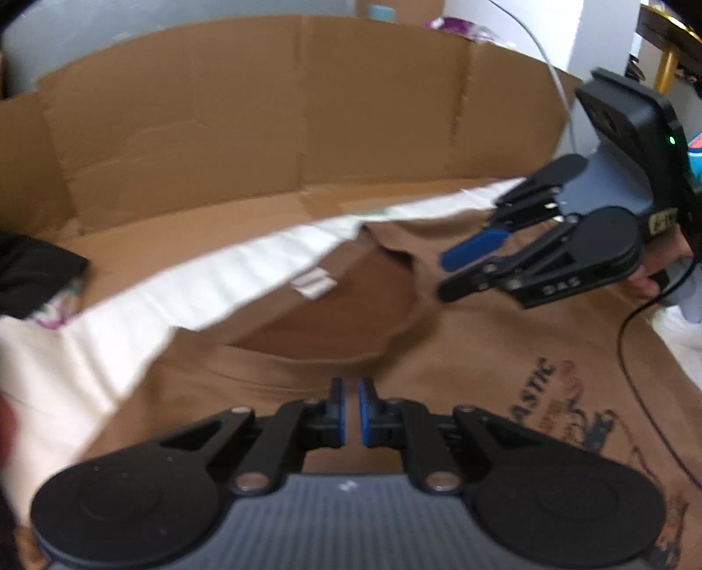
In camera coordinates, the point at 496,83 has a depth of 12 inches.
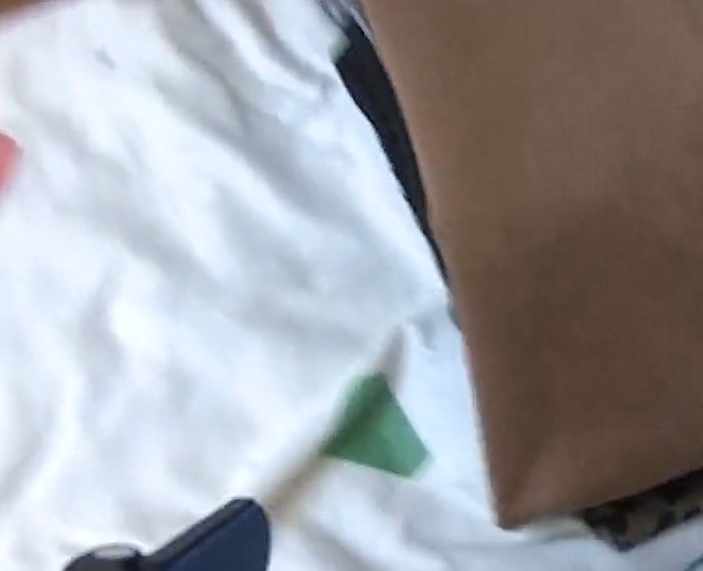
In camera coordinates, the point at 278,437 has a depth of 11 inches.
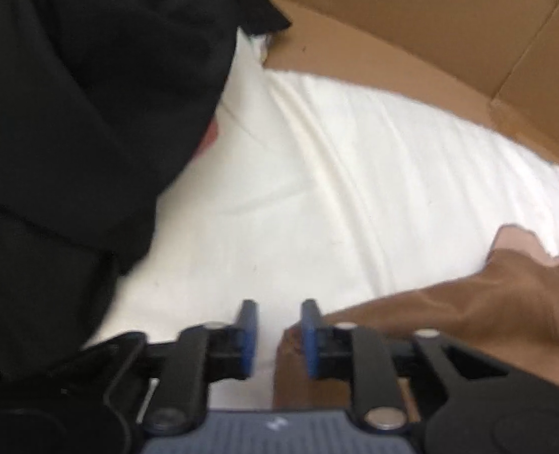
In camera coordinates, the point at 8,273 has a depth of 4 inches.
